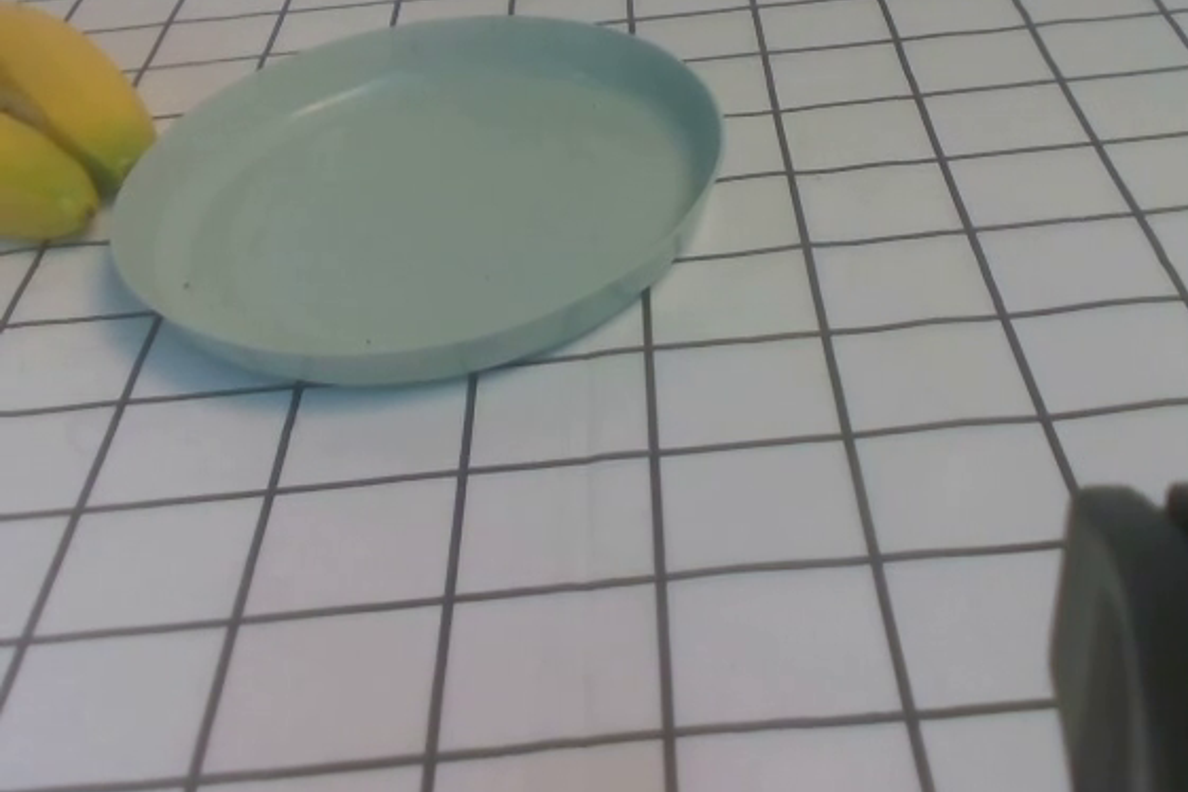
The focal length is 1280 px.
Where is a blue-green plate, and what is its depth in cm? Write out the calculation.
Pixel: (424, 191)
Edges: (114, 254), (722, 153)
Span in the image = √((722 - 114)² + (254 - 153)²) = 616 px
True span ≈ 19.4 cm
Distance from the camera = focal length · true span / span in the image = 1280 · 19.4 / 616 = 40.3 cm
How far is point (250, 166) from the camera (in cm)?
46.1
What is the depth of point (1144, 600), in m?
0.093
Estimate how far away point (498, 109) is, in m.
0.485
